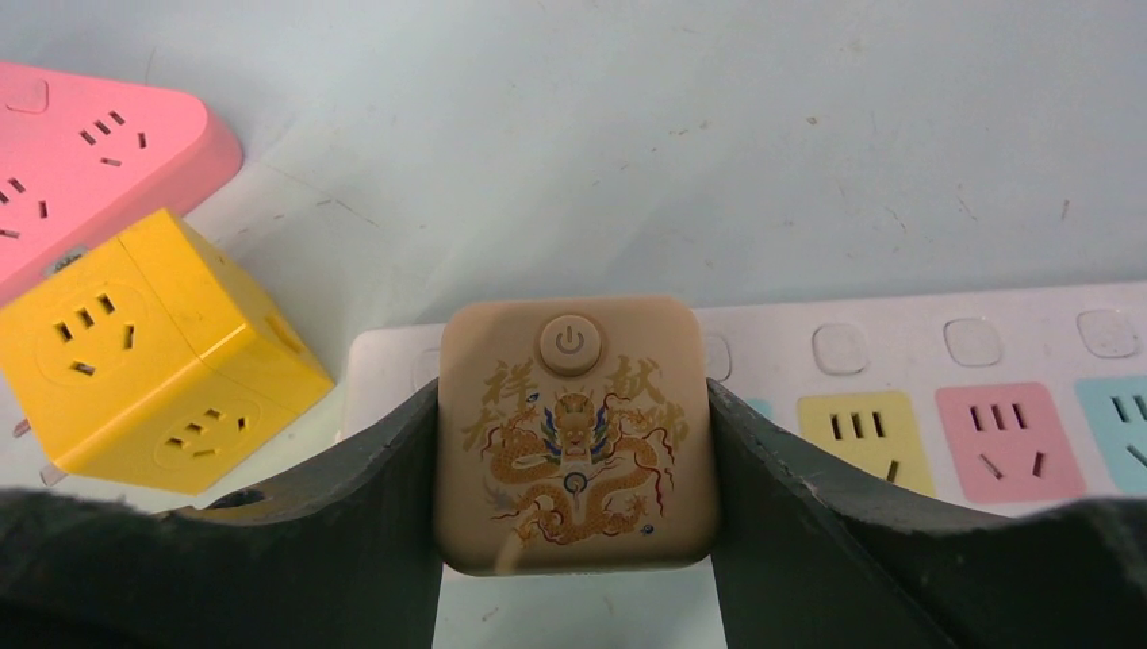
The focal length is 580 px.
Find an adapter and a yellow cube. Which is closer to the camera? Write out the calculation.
Adapter: at (116, 149), depth ≈ 22.1 cm
Yellow cube: at (161, 368), depth ≈ 15.6 cm
Compare the depths: 15.6 < 22.1
Closer: yellow cube
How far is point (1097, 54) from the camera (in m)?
0.261
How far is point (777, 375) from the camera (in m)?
0.178
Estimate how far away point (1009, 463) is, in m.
0.166
